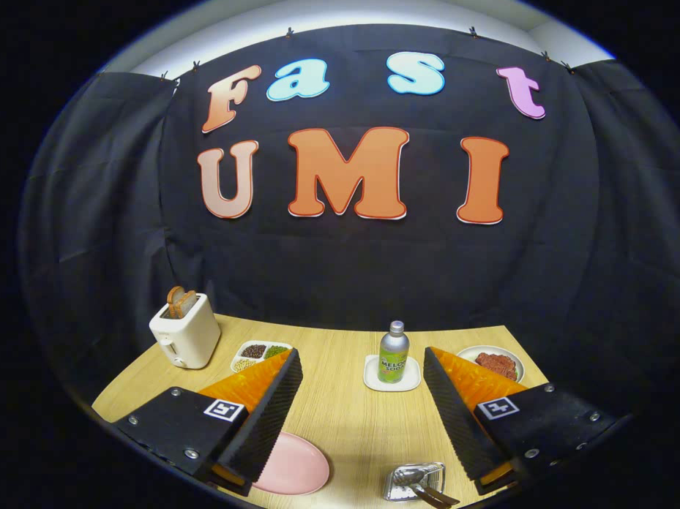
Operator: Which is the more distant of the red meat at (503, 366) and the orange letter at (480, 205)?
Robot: the orange letter
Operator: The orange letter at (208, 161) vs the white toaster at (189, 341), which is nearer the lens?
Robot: the white toaster
